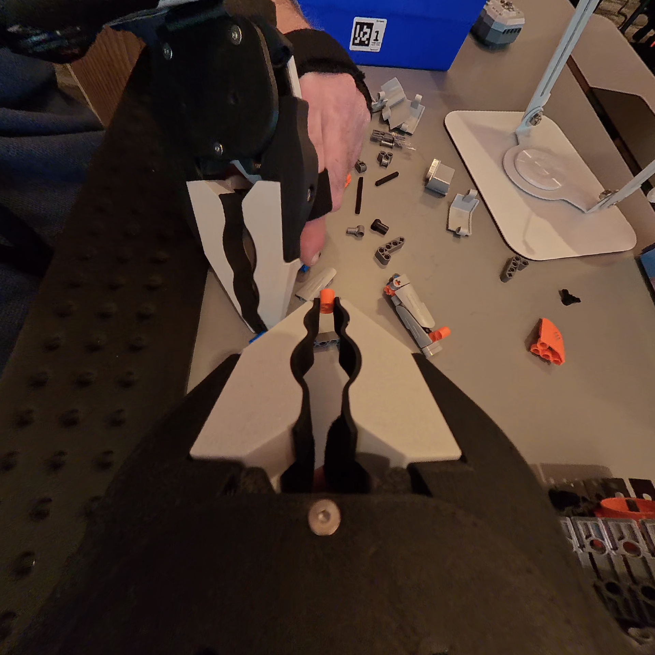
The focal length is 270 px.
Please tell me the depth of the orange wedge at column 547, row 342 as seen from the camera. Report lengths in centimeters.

22.3 cm.

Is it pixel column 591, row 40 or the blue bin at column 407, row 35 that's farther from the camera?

Pixel column 591, row 40.

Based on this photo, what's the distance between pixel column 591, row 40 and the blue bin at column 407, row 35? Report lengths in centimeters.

44.3 cm.

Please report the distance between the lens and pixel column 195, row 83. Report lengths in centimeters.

12.6 cm.

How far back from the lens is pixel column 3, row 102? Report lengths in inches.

7.2 in.

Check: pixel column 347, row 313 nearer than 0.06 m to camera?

No.

